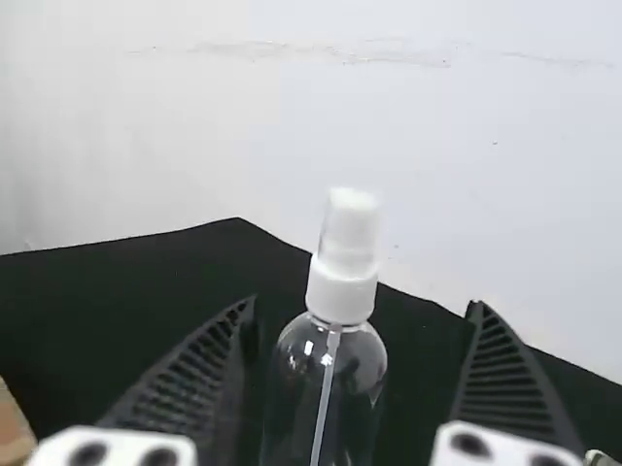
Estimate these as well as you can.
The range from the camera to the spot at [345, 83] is 45.7 cm.
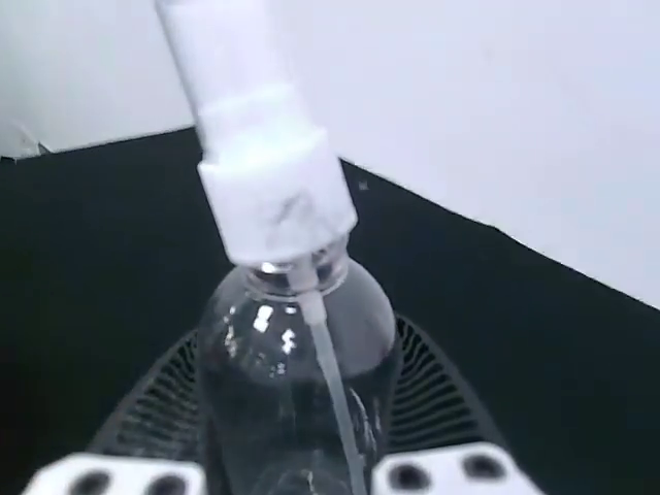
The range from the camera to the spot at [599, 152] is 32.6 cm.
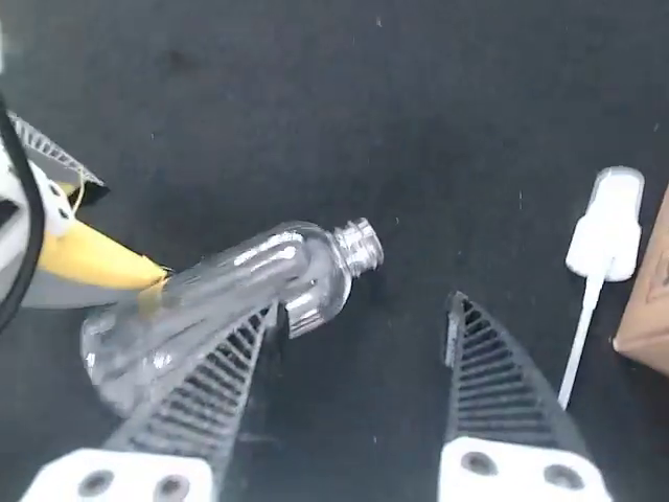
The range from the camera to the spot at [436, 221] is 21.2 cm.
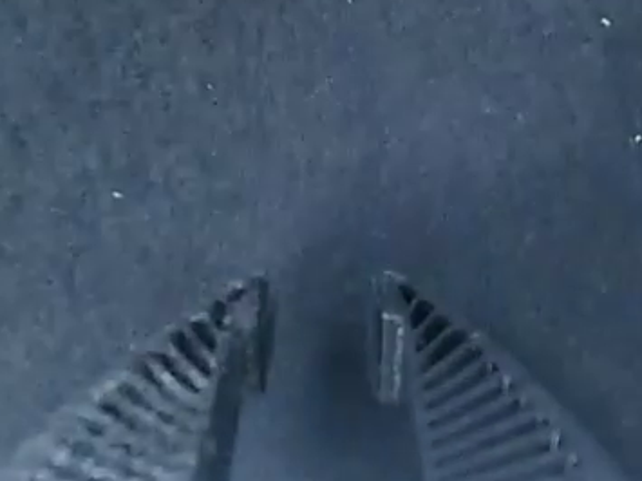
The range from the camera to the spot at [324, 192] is 13.8 cm.
